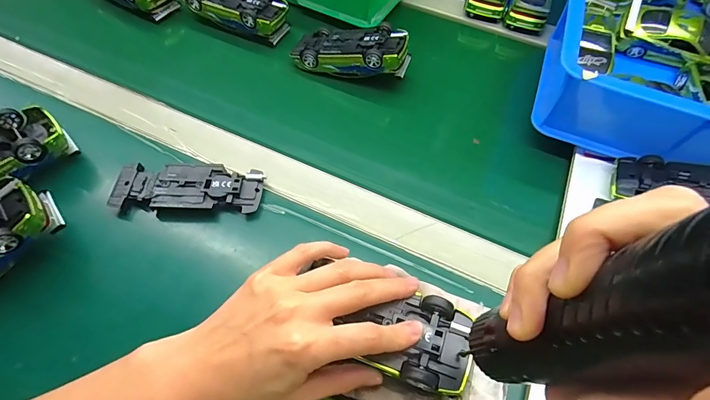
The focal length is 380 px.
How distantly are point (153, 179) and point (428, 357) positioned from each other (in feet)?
0.878

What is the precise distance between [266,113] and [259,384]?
1.388 feet

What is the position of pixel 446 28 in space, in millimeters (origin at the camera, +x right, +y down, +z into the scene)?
(127, -238, 533)

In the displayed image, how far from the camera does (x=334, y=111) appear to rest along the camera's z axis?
1.847 ft

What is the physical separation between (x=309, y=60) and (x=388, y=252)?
23.7 cm

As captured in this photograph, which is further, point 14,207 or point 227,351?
point 14,207

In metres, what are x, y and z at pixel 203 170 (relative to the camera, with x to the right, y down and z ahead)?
(-0.133, -0.026, 0.338)

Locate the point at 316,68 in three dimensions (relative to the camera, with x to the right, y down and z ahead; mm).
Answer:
(-43, -148, 431)

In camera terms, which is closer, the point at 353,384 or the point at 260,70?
the point at 353,384

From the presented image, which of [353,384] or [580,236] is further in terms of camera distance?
[353,384]

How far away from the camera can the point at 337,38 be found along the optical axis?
427 mm

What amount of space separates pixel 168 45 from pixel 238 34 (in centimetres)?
11.0

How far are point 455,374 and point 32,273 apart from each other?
0.317 metres

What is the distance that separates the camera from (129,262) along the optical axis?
30.3cm

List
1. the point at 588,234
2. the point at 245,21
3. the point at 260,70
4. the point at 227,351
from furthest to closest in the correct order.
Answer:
1. the point at 260,70
2. the point at 245,21
3. the point at 227,351
4. the point at 588,234

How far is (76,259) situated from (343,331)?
0.762ft

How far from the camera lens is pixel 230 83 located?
52.2cm

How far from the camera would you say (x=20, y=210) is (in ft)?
0.905

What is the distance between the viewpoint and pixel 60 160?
1.117ft

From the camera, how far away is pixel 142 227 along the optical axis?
32.6 cm

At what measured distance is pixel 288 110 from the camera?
1.800ft

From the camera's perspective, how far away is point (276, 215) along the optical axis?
0.336 m

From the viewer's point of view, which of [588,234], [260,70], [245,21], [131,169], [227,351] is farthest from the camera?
[260,70]
